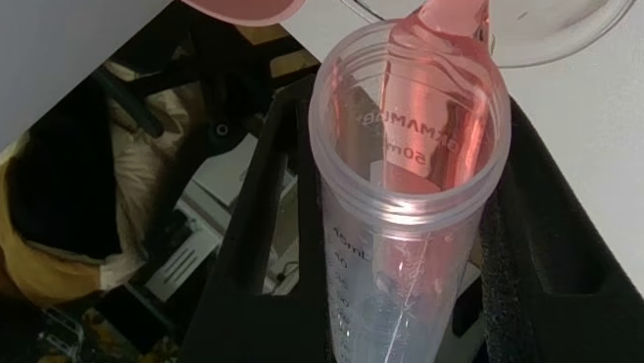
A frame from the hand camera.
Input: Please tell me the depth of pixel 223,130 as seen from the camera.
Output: 134.6 centimeters
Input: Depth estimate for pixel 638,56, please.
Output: 22.9 centimeters
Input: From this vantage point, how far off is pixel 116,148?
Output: 125.2 centimeters
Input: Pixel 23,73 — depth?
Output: 60.7 centimeters
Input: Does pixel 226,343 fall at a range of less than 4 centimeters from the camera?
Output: no
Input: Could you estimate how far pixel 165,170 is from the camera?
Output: 128.0 centimeters
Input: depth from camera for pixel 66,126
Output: 119.3 centimeters
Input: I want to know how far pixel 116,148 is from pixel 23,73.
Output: 65.7 centimeters
